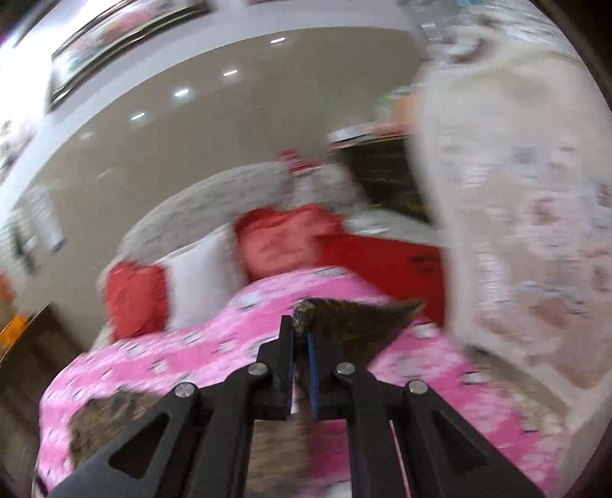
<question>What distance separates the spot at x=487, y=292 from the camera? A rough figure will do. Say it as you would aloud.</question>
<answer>twenty-five centimetres</answer>
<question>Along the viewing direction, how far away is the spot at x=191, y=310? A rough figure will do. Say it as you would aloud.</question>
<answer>seventy-five centimetres</answer>
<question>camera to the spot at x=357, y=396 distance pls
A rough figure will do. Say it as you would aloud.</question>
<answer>seven centimetres</answer>
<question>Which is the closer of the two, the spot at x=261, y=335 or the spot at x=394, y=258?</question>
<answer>the spot at x=261, y=335</answer>
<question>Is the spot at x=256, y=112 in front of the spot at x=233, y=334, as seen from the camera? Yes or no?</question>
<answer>no</answer>
